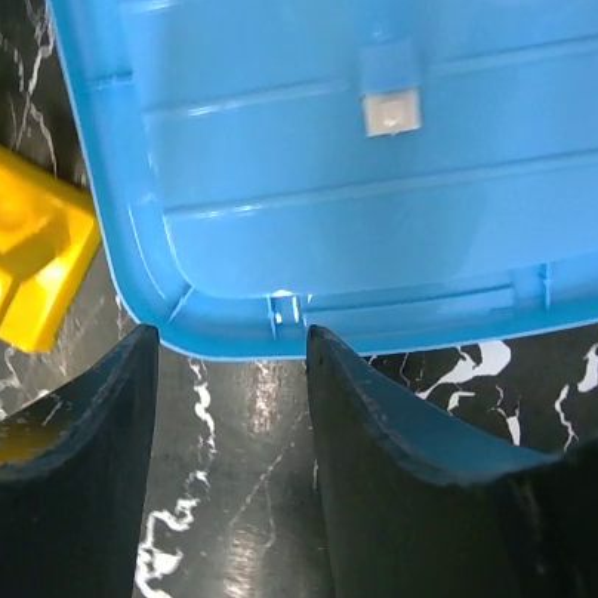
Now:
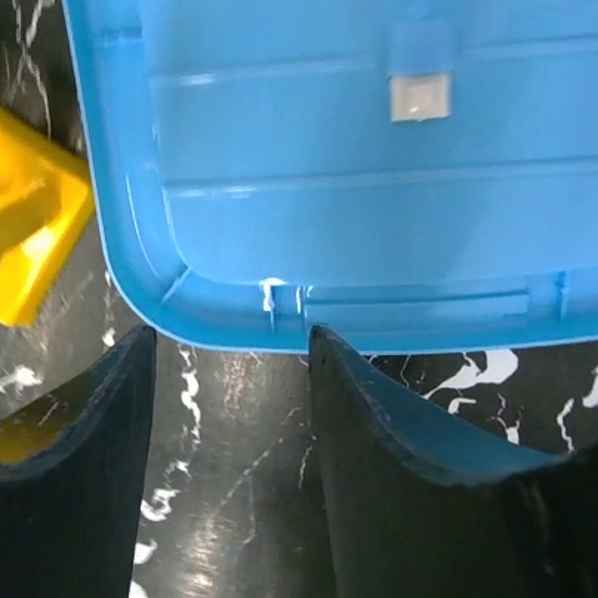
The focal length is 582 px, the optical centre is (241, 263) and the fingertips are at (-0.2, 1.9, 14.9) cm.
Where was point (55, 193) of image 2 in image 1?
[64, 226]
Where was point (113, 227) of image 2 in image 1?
[119, 253]
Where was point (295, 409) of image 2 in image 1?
[303, 413]
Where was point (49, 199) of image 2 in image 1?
[59, 232]
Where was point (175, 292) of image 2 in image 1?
[180, 310]
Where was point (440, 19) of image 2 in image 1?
[404, 40]
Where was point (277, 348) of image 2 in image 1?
[280, 355]
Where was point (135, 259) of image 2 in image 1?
[142, 282]
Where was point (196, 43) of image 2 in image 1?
[184, 79]
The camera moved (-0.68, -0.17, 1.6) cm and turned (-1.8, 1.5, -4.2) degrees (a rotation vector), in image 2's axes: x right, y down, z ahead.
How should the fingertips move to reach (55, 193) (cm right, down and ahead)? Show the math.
Same point in image 1: (64, 226)
Lens distortion: small
Corrected for the turn = (64, 226) rotated by (1.8, -1.5, 4.2) degrees = (51, 194)
Disparity in x = 51 − 55 = -4 px, too small to triangulate
Depth by eye ≈ 22.0 cm
Right of the camera = (x − centre x) × depth / focal length = (55 − 241) × 22.0 / 582 = -7.0 cm
Down from the camera = (y − centre y) × depth / focal length = (193 − 263) × 22.0 / 582 = -2.6 cm
Offset = (right, down, depth) − fingertips = (-7.0, -2.6, 22.0) − (-0.2, 1.9, 14.9) = (-6.8, -4.5, 7.1) cm
Between the fingers? no
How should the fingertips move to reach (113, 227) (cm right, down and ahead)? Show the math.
Same point in image 1: (119, 253)
Lens distortion: small
Corrected for the turn = (119, 253) rotated by (1.8, -1.5, 4.2) degrees = (105, 225)
Disparity in x = 105 − 113 = -8 px, too small to triangulate
Depth by eye ≈ 22.4 cm
Right of the camera = (x − centre x) × depth / focal length = (113 − 241) × 22.4 / 582 = -4.9 cm
Down from the camera = (y − centre y) × depth / focal length = (227 − 263) × 22.4 / 582 = -1.4 cm
Offset = (right, down, depth) − fingertips = (-4.9, -1.4, 22.4) − (-0.2, 1.9, 14.9) = (-4.7, -3.3, 7.5) cm
Between the fingers? no
